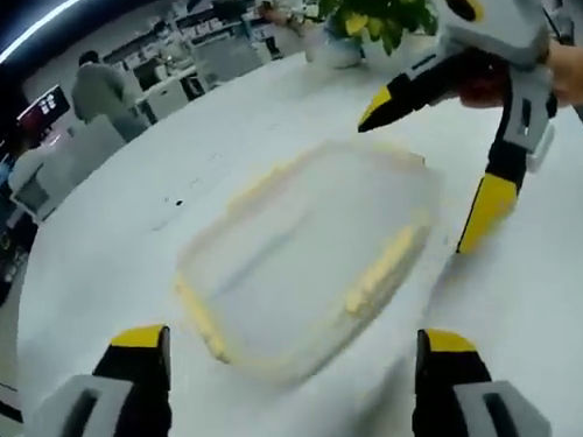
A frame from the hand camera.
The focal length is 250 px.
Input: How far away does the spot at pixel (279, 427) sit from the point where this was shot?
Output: ~0.122 m
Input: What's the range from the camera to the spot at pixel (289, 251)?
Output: ~0.224 m
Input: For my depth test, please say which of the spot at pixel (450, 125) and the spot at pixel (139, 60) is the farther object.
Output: the spot at pixel (139, 60)
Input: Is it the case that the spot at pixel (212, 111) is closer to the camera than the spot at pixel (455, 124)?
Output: no
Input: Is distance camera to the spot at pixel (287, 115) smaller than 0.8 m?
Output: yes
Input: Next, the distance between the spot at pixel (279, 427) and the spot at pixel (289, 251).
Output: ~0.151 m
